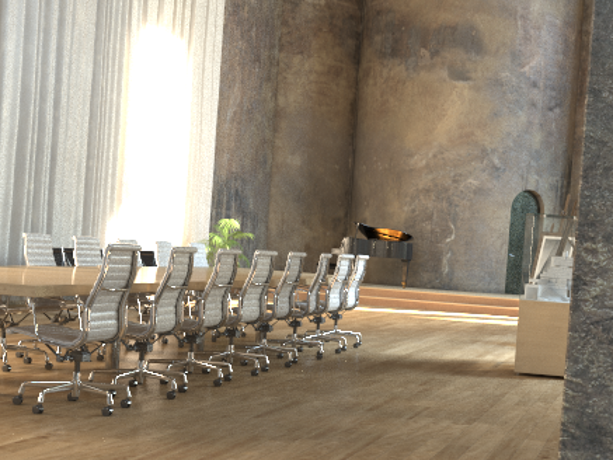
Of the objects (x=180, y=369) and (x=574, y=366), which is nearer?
(x=574, y=366)

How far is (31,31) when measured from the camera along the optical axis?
16860 millimetres

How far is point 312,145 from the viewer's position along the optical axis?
27.8 m

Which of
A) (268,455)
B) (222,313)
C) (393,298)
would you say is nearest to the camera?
(268,455)

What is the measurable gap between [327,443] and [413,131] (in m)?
20.1

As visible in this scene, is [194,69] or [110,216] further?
[194,69]

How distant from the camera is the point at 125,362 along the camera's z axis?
10.5 metres

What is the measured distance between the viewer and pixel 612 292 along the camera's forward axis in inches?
185

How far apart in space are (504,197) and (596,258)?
21.7m

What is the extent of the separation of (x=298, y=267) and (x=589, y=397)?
21.8 ft

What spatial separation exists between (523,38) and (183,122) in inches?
325

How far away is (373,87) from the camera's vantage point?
27530 mm

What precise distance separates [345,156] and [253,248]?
343cm

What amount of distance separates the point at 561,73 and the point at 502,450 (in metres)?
20.9

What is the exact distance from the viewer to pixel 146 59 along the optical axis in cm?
2048

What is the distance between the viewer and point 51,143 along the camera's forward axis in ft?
57.8

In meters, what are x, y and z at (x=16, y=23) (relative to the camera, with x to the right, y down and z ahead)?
(-3.68, -2.63, 16.53)

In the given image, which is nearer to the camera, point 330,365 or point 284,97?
point 330,365

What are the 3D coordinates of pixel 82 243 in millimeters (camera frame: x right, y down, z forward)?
(-1996, 131, 11404)

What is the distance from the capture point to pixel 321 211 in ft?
91.9

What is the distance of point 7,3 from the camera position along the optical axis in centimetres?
1631

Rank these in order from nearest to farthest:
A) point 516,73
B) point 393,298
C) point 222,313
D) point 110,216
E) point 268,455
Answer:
point 268,455, point 222,313, point 110,216, point 393,298, point 516,73

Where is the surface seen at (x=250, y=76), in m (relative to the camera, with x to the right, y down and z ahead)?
(-1.11, -3.13, 25.82)
